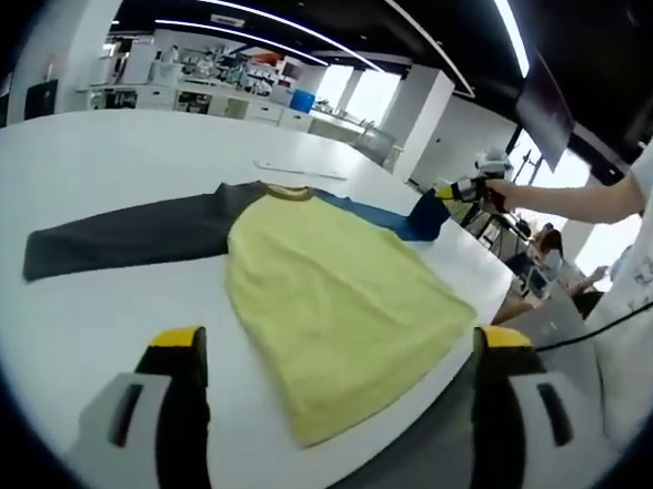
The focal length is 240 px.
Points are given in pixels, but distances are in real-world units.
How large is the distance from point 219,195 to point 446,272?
478mm

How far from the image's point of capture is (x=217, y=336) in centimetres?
18.9

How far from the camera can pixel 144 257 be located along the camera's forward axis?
0.211 m

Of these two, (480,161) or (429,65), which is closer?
(480,161)

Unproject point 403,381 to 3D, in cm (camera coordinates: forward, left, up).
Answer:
(21.4, -8.2, -15.2)

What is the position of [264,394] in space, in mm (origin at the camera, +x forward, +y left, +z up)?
(163, 53, -127)

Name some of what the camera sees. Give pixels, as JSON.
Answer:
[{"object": "white desk", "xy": [96, 316]}]

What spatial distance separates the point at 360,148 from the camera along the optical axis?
3.056 m

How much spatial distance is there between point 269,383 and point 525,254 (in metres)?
3.013

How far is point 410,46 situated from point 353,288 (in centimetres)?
494.0

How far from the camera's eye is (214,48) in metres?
4.011

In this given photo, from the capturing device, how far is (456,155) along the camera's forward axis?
14.661 feet

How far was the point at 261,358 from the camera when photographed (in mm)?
191

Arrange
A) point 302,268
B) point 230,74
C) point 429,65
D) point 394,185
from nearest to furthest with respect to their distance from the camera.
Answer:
point 302,268 → point 394,185 → point 429,65 → point 230,74

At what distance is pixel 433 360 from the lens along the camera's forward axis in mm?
250

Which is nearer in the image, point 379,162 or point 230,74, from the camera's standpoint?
point 379,162

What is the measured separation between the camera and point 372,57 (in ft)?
14.646

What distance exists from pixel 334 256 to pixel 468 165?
5.341 metres
